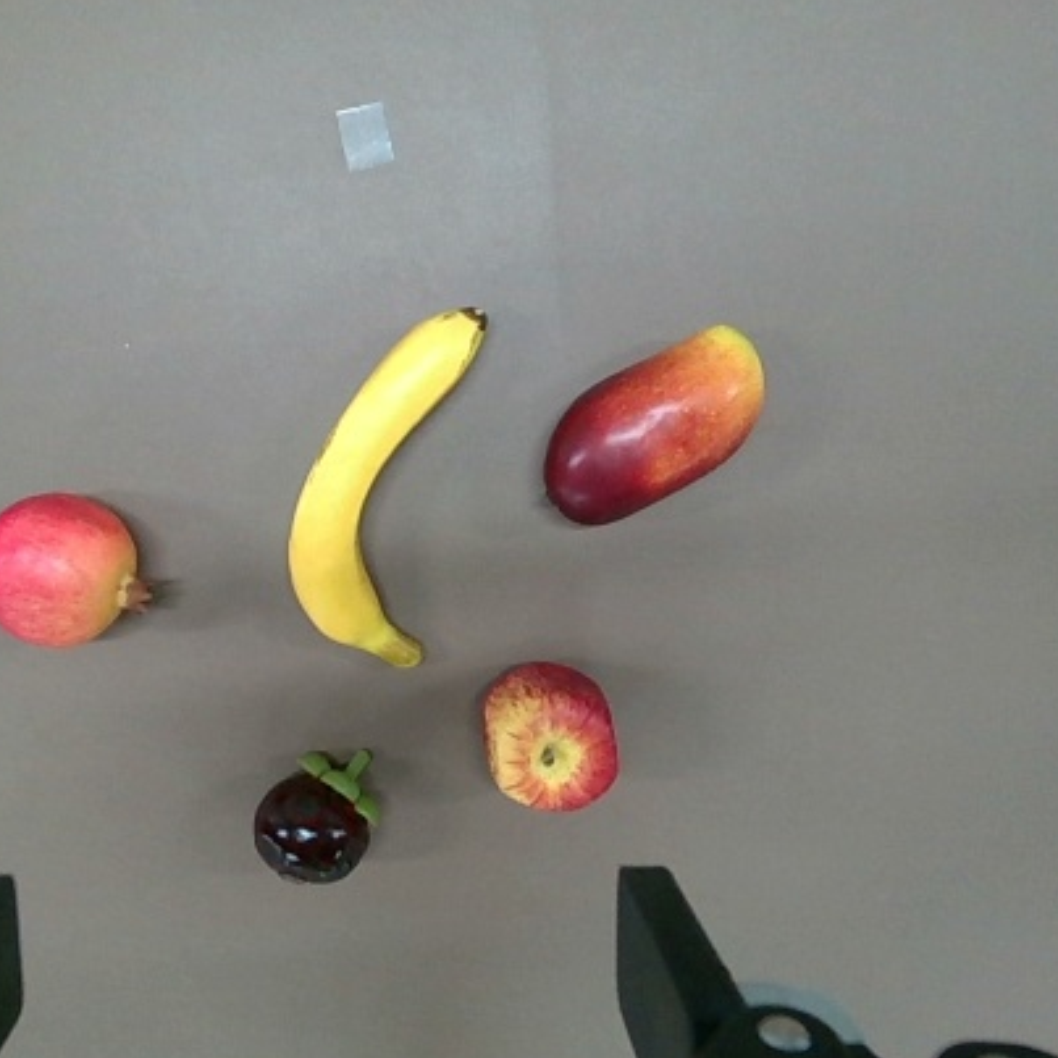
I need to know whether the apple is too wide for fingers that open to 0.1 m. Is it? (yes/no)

No

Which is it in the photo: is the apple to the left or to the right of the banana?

Right

